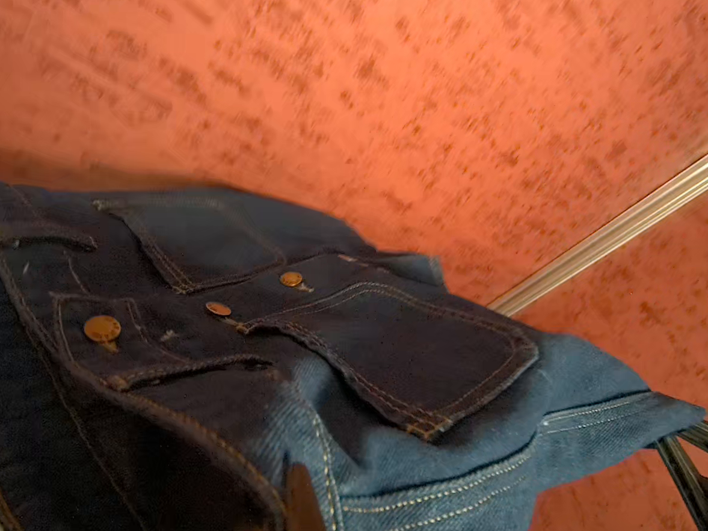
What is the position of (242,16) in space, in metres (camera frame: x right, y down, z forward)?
(-0.110, -0.228, 0.380)

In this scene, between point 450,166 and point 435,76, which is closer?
point 435,76

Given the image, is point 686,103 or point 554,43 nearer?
point 554,43

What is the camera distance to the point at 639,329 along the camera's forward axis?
0.828 meters

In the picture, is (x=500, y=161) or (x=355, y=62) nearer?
(x=355, y=62)

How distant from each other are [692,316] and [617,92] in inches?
15.61

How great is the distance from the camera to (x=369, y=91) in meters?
0.484

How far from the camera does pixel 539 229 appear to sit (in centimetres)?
80.9

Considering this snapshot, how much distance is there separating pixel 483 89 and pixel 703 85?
32.5cm

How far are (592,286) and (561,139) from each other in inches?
14.26

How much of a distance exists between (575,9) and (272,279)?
454mm

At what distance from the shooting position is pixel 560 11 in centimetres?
48.7

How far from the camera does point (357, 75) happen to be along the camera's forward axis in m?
0.463

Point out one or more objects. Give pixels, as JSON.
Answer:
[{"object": "denim", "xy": [267, 337]}]

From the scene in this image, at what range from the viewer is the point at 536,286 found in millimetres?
944

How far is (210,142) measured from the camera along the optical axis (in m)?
0.468

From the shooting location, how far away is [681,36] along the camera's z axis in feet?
1.853

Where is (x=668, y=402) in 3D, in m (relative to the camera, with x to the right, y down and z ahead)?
(0.209, 0.087, 0.326)
